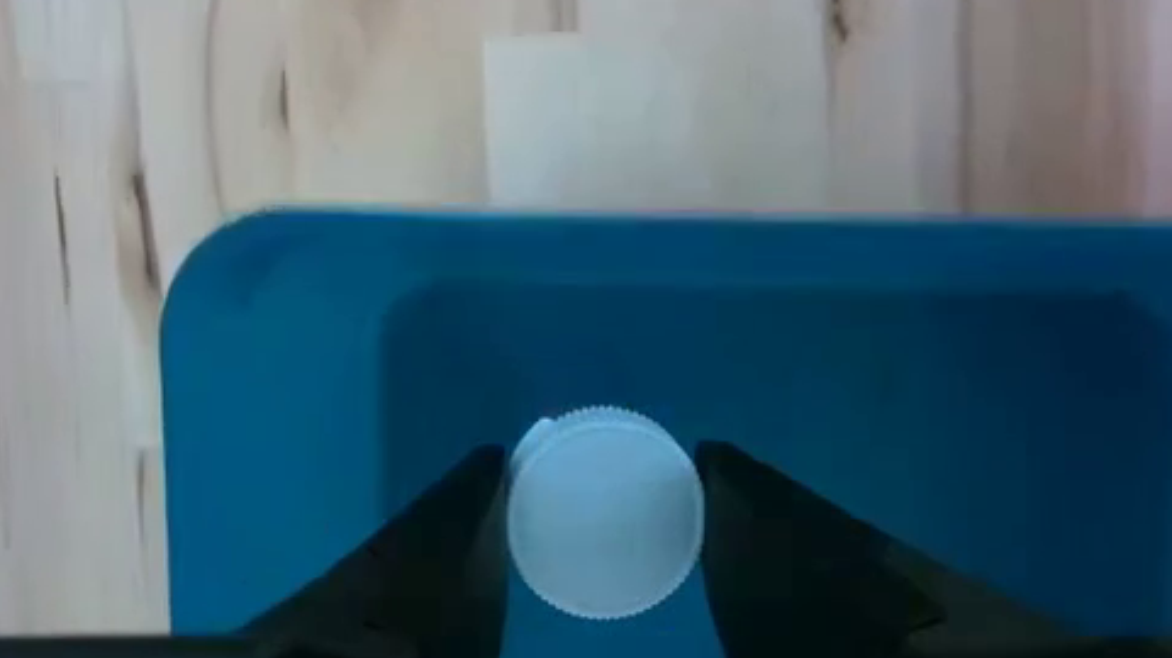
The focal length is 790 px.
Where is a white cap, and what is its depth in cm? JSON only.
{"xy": [607, 491], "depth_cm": 10.0}
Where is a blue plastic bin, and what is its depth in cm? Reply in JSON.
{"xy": [1014, 381], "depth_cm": 16.0}
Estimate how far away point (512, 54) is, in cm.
16.8
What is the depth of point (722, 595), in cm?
9.3
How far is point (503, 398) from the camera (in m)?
0.173
